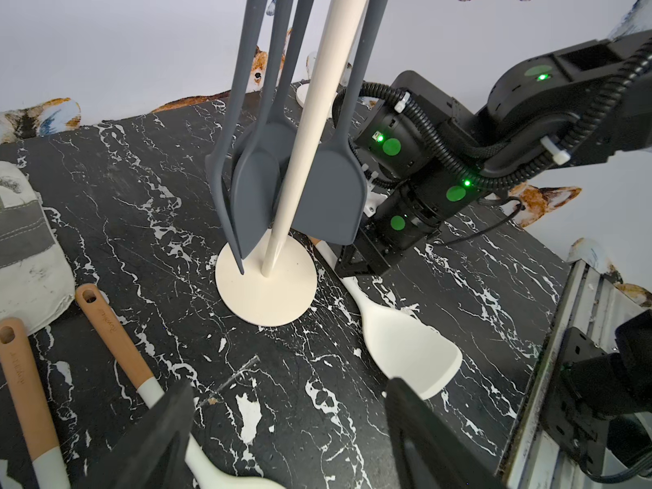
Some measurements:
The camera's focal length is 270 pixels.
Query: From the camera, how far is the kitchen utensil rack at (272, 296)?
Result: Approximately 0.348 metres
Query: In terms of distance to the camera, which is greater: pixel (551, 154) or pixel (48, 72)?
Result: Pixel (48, 72)
Query: What's the camera depth reading for pixel (65, 342)?
Result: Approximately 0.245 metres
Query: depth of pixel (7, 129)
Result: Approximately 0.334 metres
